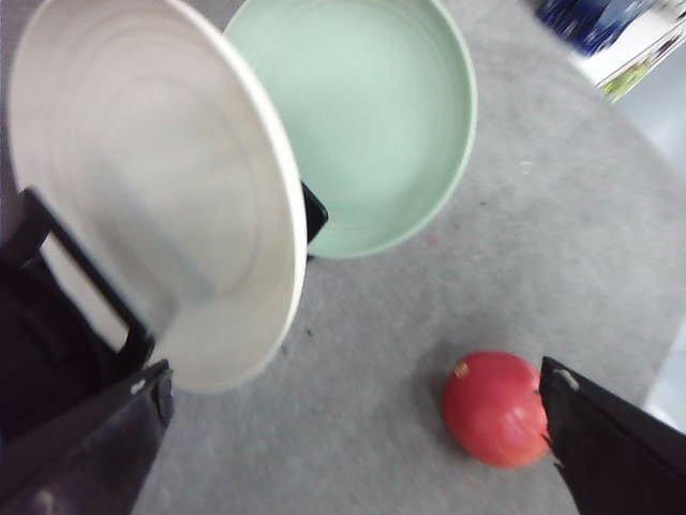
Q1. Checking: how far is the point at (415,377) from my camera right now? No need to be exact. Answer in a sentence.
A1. The depth of the point at (415,377) is 39 cm.

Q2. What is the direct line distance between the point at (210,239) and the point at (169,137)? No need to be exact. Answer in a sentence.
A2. The actual distance between the point at (210,239) and the point at (169,137) is close to 6 cm.

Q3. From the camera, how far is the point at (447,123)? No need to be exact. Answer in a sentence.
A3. The z-distance from the camera to the point at (447,123) is 34 cm.

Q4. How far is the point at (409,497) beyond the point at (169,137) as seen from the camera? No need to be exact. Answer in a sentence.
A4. The additional distance from the camera to the point at (409,497), beyond the point at (169,137), is 10 cm.

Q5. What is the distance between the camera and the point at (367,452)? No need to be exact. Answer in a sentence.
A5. The z-distance from the camera to the point at (367,452) is 35 cm.

